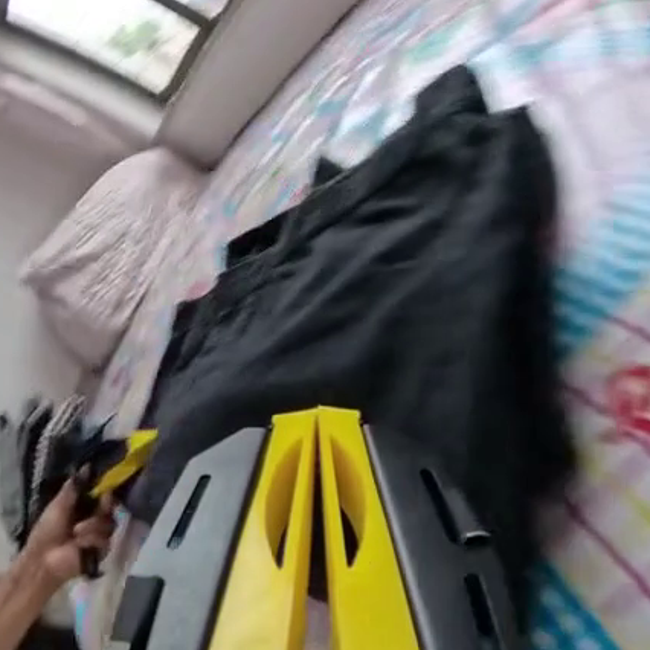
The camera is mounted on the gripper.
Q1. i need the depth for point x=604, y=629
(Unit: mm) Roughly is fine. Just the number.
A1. 99

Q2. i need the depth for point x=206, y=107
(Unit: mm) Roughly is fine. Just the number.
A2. 2125

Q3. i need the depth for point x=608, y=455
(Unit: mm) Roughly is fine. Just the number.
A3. 135

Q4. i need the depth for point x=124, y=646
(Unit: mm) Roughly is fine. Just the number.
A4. 54

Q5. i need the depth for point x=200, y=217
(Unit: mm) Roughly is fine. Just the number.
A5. 1635

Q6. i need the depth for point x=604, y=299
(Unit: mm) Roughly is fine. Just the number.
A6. 170

